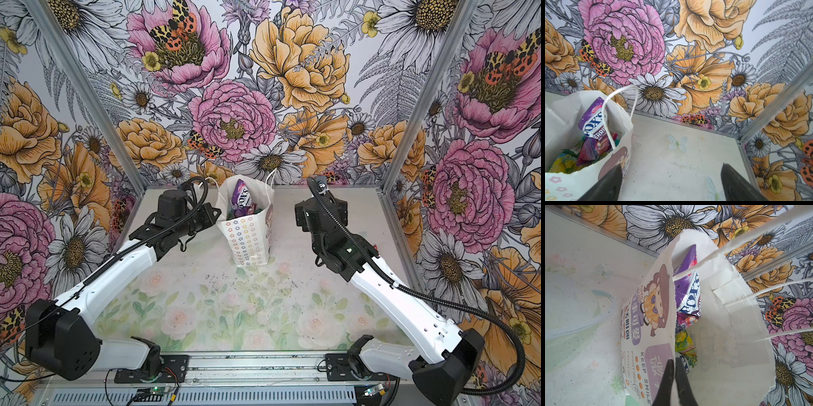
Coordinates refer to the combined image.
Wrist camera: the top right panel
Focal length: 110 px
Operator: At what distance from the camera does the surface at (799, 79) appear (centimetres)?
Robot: Approx. 47.2 centimetres.
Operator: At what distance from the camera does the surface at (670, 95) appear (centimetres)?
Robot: Approx. 57.7 centimetres.
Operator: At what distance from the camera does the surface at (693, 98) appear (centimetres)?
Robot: Approx. 57.9 centimetres.
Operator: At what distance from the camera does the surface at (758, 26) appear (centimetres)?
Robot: Approx. 40.5 centimetres.
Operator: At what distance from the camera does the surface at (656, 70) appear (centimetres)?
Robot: Approx. 50.7 centimetres.
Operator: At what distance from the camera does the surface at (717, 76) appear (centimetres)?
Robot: Approx. 50.5 centimetres.
